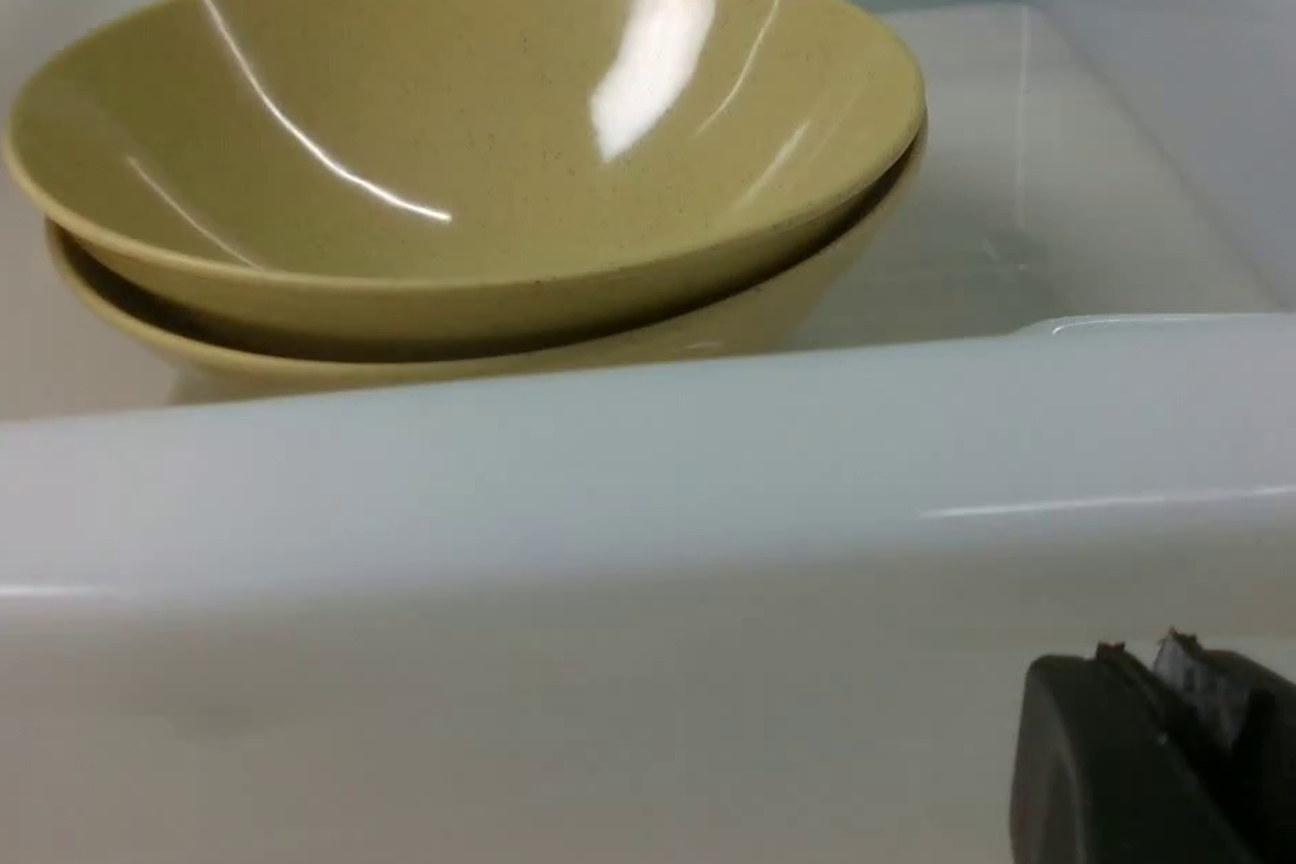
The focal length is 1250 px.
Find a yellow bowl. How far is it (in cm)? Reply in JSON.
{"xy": [459, 150], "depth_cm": 40.4}
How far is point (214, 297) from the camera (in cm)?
24.7
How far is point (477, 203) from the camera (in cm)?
40.3
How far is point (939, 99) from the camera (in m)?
0.52
